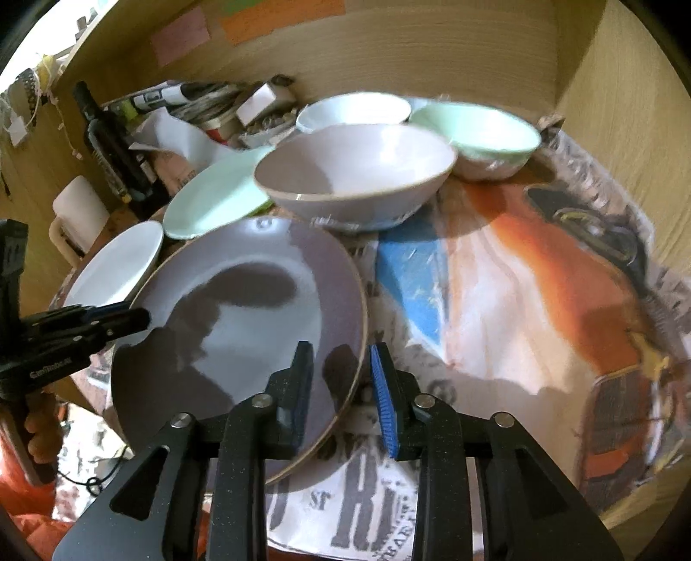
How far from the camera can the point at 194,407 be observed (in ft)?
0.441

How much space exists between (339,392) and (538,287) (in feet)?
0.425

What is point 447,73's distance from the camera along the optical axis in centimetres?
27.1

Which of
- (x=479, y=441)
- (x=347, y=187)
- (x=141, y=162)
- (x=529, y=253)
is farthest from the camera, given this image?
(x=141, y=162)

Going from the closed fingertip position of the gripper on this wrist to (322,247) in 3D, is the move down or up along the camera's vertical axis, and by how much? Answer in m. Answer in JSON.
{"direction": "up", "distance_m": 0.062}

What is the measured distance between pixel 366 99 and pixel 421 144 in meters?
0.183

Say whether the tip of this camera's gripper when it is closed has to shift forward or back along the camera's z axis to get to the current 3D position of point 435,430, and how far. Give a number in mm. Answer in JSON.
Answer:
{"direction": "back", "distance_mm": 65}

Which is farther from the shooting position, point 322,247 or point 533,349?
point 322,247

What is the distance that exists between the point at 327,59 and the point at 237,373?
429 millimetres

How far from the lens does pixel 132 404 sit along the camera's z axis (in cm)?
12.9

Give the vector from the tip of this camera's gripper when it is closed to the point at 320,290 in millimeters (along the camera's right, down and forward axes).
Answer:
(-12, -34, 34)

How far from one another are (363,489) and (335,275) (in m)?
0.120

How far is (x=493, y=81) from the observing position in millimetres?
253

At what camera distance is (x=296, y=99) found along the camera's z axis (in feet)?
1.198

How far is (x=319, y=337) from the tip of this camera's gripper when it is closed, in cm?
2.2

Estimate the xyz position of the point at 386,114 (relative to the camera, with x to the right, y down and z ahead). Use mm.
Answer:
(64, -231, 302)

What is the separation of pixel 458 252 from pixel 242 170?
0.305 metres

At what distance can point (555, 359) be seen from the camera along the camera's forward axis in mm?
106

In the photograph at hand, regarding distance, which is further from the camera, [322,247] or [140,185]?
[140,185]

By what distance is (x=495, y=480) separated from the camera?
0.047 metres

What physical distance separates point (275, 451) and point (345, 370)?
60 mm

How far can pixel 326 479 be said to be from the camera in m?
0.105

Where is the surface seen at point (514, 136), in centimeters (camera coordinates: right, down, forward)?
(19.9, -17.0, 21.8)

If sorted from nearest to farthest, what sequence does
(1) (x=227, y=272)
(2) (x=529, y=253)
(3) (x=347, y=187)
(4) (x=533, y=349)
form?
(4) (x=533, y=349), (2) (x=529, y=253), (1) (x=227, y=272), (3) (x=347, y=187)

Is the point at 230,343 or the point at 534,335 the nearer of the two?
the point at 534,335

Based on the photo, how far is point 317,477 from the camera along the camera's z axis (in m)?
0.106

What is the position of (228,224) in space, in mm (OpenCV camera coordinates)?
(-91, -51, 204)
